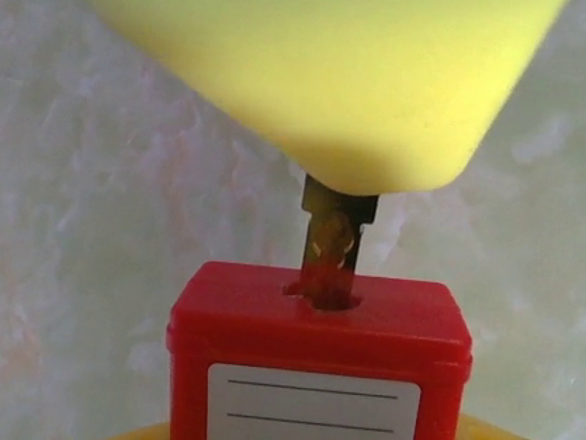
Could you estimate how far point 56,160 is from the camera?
0.301 m

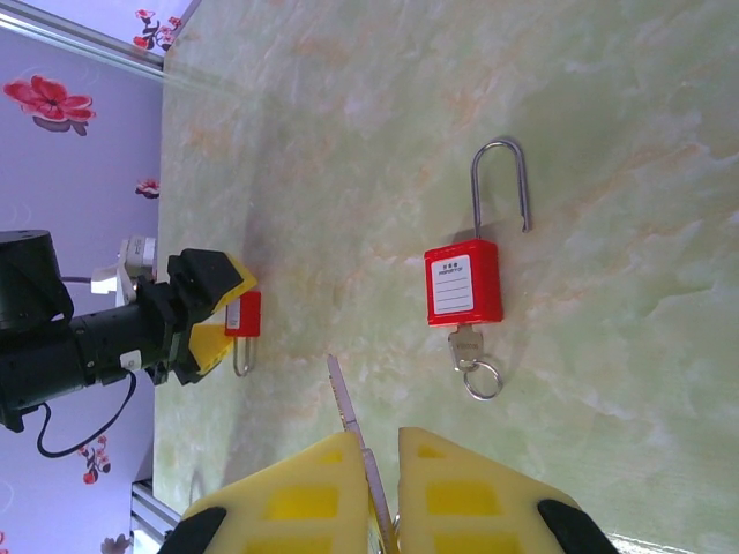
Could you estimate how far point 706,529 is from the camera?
0.177 m

